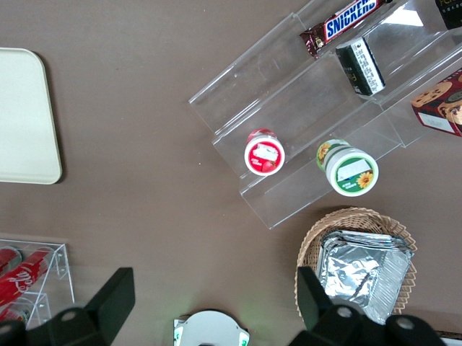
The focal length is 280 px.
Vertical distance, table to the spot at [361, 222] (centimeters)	2.9
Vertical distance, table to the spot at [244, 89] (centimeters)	0.0
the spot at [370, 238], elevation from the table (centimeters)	7.5
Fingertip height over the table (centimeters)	40.8
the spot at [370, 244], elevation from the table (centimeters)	7.5
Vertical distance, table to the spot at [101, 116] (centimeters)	0.0
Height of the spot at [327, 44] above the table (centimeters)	4.0
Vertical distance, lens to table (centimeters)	53.8
